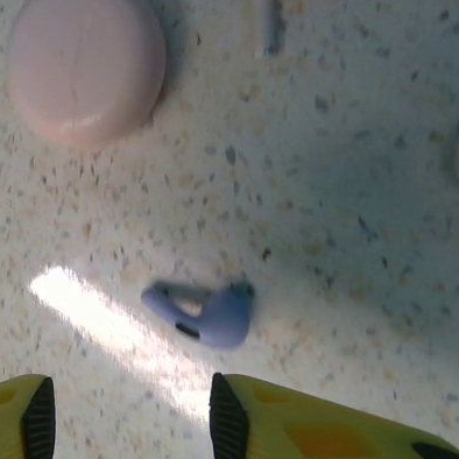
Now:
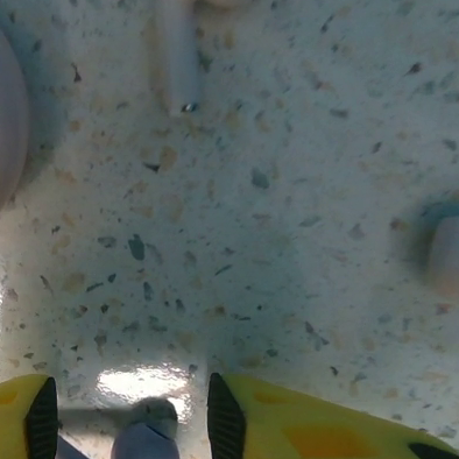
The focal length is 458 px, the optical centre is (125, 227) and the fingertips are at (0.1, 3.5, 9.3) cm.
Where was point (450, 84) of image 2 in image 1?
out of view
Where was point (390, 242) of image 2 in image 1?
[430, 151]
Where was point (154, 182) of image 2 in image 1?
[245, 108]
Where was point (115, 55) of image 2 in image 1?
[224, 25]
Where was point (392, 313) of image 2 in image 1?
[435, 212]
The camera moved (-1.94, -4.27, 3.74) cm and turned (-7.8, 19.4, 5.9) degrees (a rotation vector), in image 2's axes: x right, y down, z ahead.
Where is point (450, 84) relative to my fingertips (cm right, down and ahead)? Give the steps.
Match in image 1: out of view, so can't triangulate
Depth: about 7.8 cm
Right of the camera = (x - centre x) * depth / focal length = (450 - 125) * 7.8 / 458 = 5.5 cm
Down from the camera = (y - centre y) * depth / focal length = (84 - 227) * 7.8 / 458 = -2.4 cm
Offset = (right, down, depth) - fingertips = (5.5, -2.4, 7.8) - (0.1, 3.5, 9.3) = (5.4, -5.9, -1.5) cm
Between the fingers? no
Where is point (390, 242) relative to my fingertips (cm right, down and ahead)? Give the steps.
Match in image 1: (430, 151)
Lens distortion: small
With the camera's turn undone = (430, 151) rotated by (7.8, -19.4, -5.9) degrees = (237, 80)
Shift in y = 80 - 242 = -162 px
Pixels from centre = 80 - 227 = -147 px
Depth = (focal length * move down - pixels from centre * move ahead) / shift = (458 * (-4.27) - (-147) * 3.74) / (-162) = (-1955.66 - (-549.78)) / (-162) = -1405.88 / (-162) = 8.7 cm
Right of the camera = (x - centre x) * depth / focal length = (390 - 125) * 8.7 / 458 = 5.0 cm
Down from the camera = (y - centre y) * depth / focal length = (242 - 227) * 8.7 / 458 = 0.3 cm
Offset = (right, down, depth) - fingertips = (5.0, 0.3, 8.7) - (0.1, 3.5, 9.3) = (4.9, -3.2, -0.6) cm
Between the fingers? no
